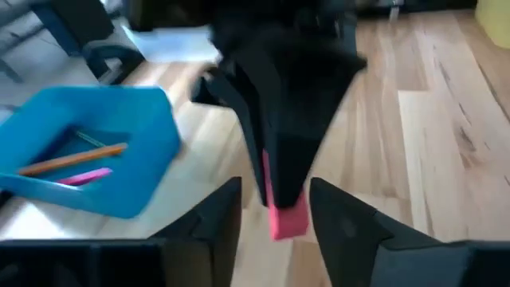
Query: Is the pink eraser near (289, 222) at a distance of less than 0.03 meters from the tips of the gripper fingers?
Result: yes
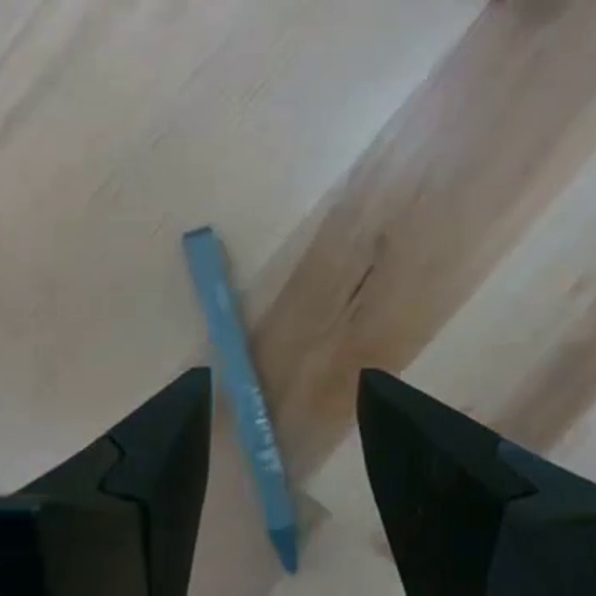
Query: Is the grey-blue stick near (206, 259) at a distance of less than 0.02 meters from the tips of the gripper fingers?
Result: no
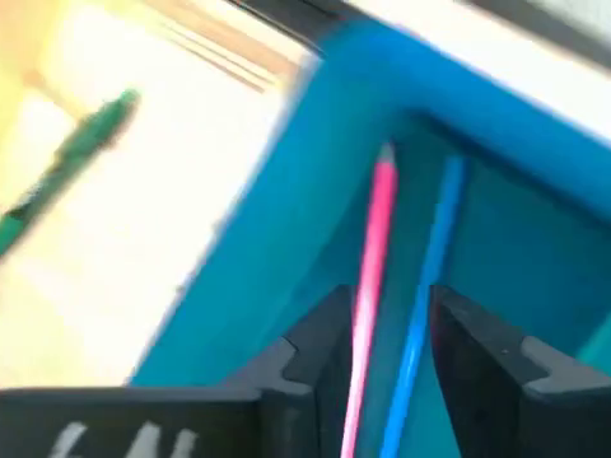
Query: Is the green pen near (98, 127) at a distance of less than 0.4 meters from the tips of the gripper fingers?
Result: yes
